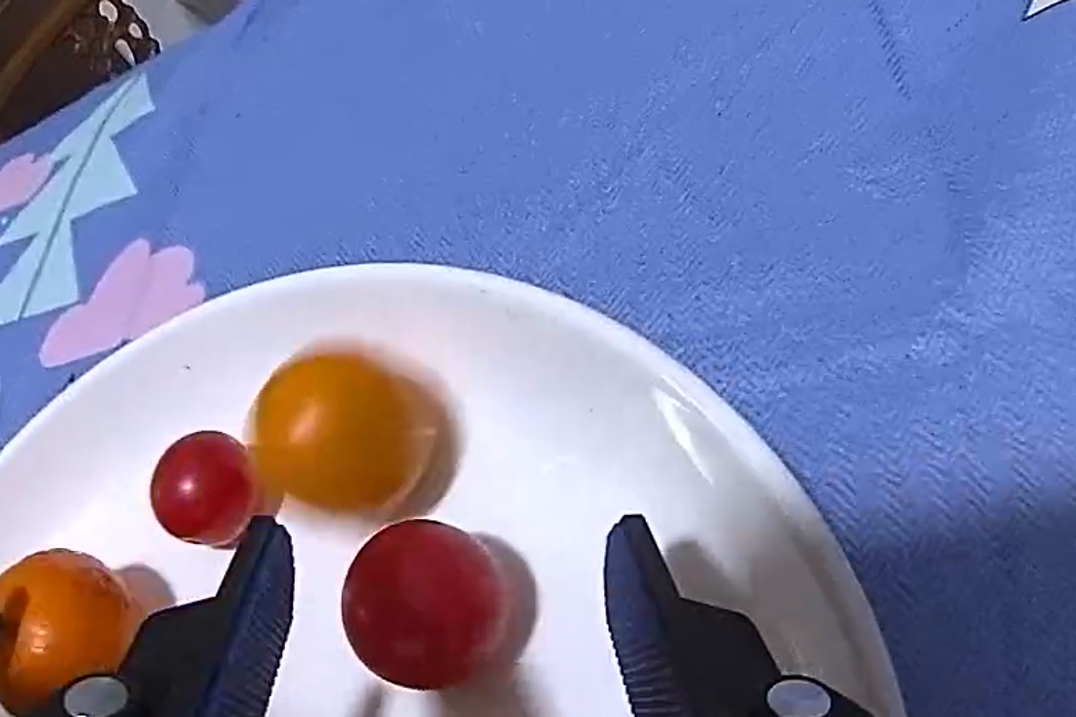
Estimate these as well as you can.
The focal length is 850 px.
- Which side edge of the image does the orange fruit @ column 67, row 619 manage to be nearer to than the cherry tomato @ column 419, row 600, right or left?
= left
- If a cloth were dragged sideways across the view toward the left, which would be the final one it met, the orange fruit @ column 67, row 619 or the cherry tomato @ column 419, row 600?
= the orange fruit
